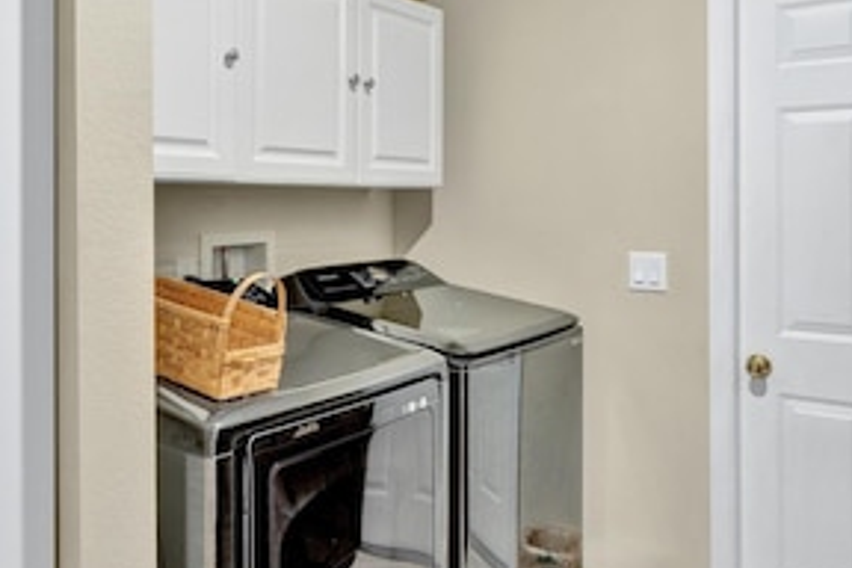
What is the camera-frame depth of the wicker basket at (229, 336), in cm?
145.2
